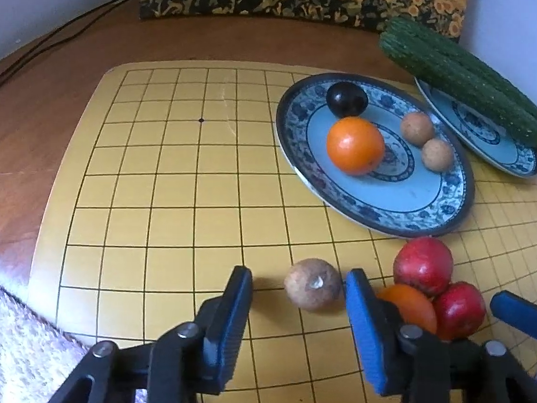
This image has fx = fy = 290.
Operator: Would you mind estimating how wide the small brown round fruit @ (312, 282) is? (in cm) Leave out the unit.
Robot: 2.3
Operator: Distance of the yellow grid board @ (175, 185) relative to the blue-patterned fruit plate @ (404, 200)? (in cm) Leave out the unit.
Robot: 13.6
